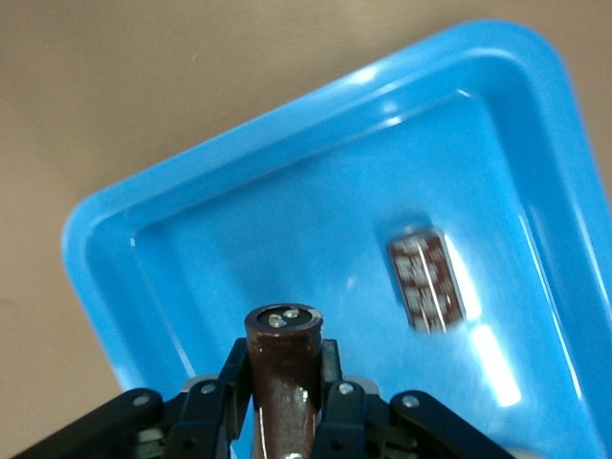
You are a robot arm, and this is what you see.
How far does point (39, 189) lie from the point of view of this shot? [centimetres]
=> 23.3 centimeters
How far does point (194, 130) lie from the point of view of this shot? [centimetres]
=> 21.1 centimeters
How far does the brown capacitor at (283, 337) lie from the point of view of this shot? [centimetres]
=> 12.5 centimeters
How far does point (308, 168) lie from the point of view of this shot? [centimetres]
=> 20.3 centimeters
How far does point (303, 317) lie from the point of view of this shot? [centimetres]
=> 13.8 centimeters
